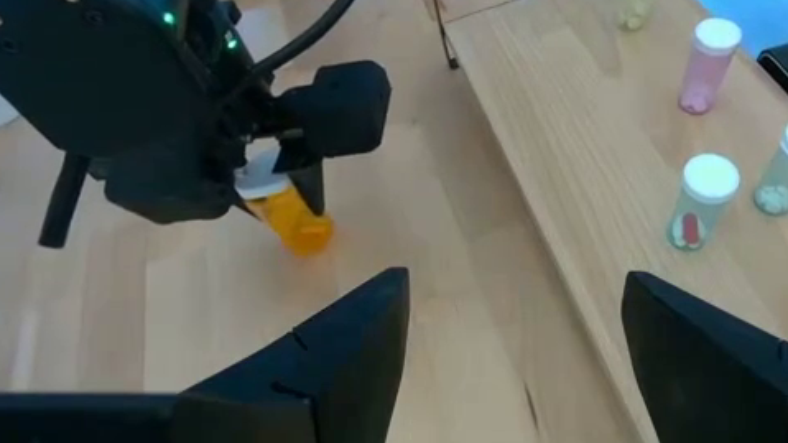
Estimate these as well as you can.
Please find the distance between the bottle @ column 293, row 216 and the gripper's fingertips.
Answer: roughly 0.277 metres
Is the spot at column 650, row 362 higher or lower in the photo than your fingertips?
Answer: lower
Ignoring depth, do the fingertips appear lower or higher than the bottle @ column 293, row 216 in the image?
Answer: lower
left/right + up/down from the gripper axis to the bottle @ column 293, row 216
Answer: left by 0.129 metres, down by 0.073 metres
